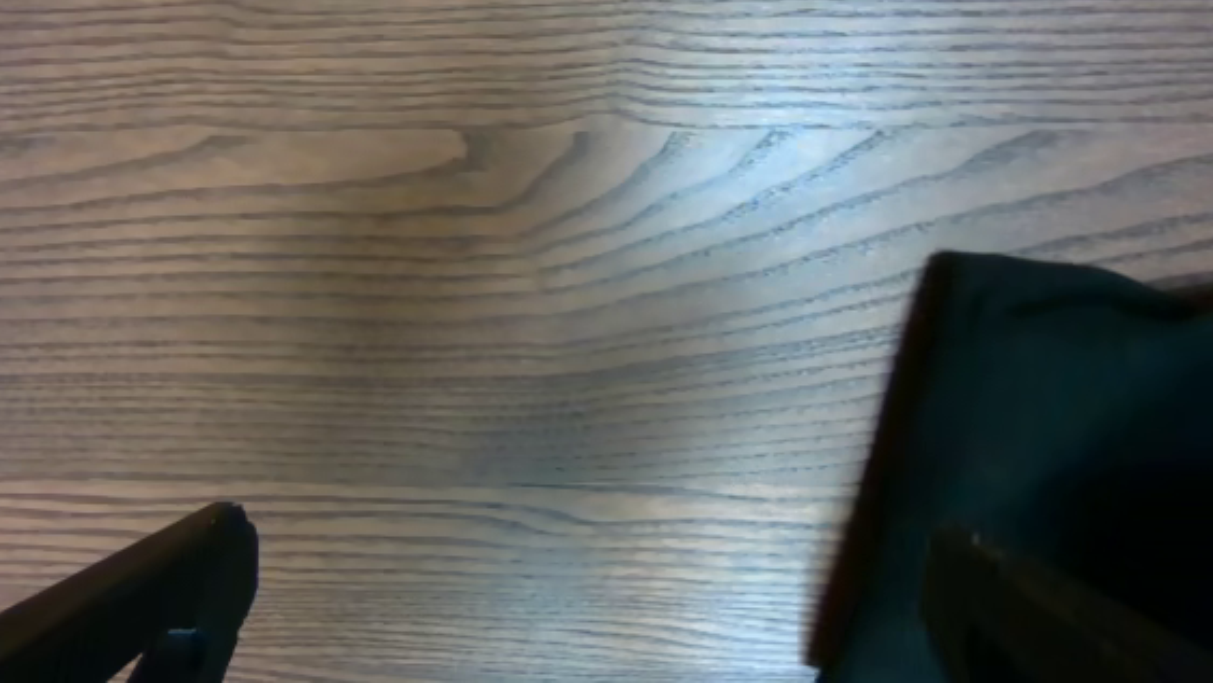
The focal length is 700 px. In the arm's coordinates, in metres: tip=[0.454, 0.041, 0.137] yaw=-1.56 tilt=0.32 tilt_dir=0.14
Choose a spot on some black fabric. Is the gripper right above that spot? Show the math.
Black fabric: at (1080, 410)
Where the gripper would land: (608, 337)
Offset right in the image: about 0.155 m
Offset up in the image: about -0.020 m
Image right, in the arm's axes = (cos(yaw), sin(yaw)) = (cos(-1.56), sin(-1.56)) = (0.011, -1.000)
Image up, in the arm's axes = (-sin(yaw), cos(yaw)) = (1.000, 0.011)
Move = offset right * image right + offset up * image up = 0.155 * (0.011, -1.000) + (-0.020) * (1.000, 0.011) = (-0.018, -0.155) m
New position = tip + move = (0.454, 0.041) + (-0.018, -0.155) = (0.436, -0.114) m
Distance to move = sqrt((-0.018)^2 + (-0.155)^2) = 0.156 m
Lined up (within 0.02 m)? 0.156 >= 0.02, so no
